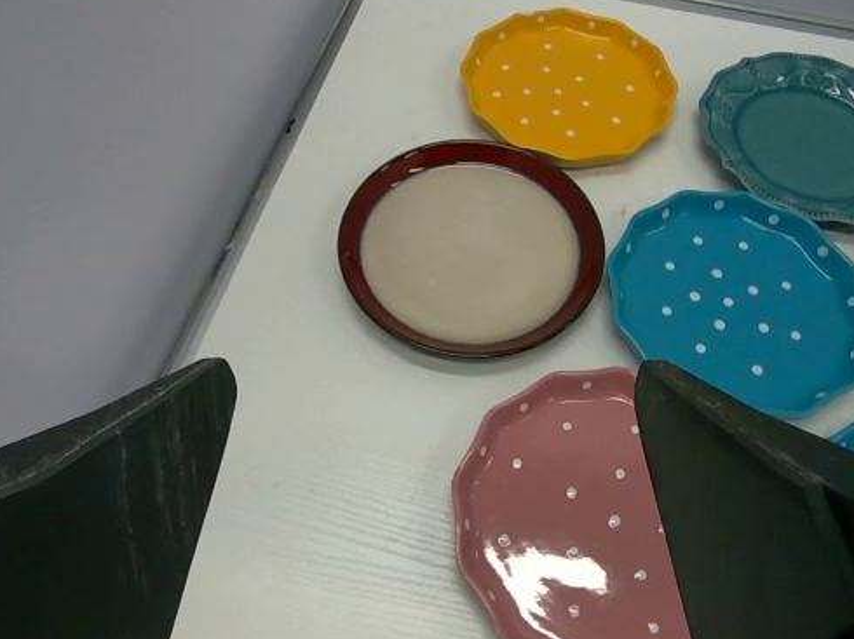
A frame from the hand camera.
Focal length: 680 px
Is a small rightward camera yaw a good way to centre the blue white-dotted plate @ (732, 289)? yes
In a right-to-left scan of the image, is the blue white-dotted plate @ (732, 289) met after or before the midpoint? before
